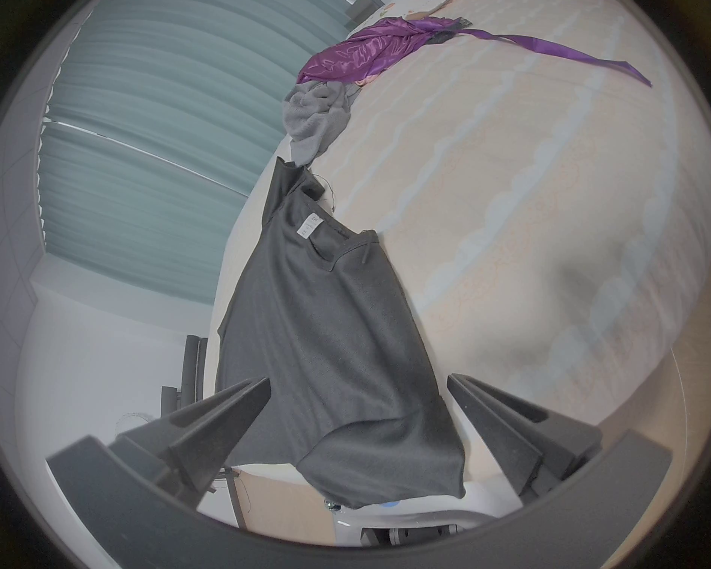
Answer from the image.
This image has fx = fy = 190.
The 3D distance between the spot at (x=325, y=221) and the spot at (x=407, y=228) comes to 11.2 cm.
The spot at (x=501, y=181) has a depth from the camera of 9.9 cm.
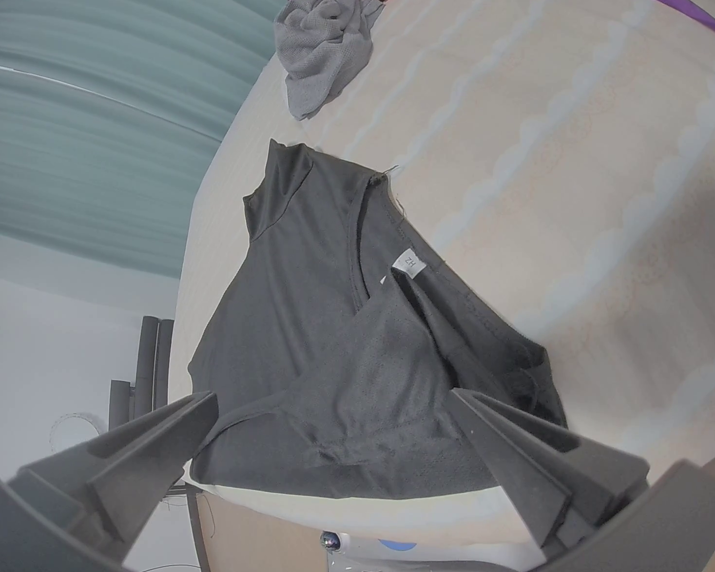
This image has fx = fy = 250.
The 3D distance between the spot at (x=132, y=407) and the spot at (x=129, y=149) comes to 198.5 cm.
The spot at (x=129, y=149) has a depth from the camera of 112.2 cm.
